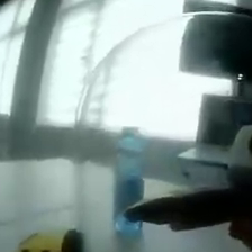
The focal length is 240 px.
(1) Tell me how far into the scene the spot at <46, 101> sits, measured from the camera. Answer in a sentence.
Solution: It's 7.6 ft away.
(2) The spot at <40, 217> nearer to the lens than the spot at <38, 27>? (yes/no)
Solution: yes
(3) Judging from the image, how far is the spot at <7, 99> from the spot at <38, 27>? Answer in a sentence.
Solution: I'd say 3.2 ft.
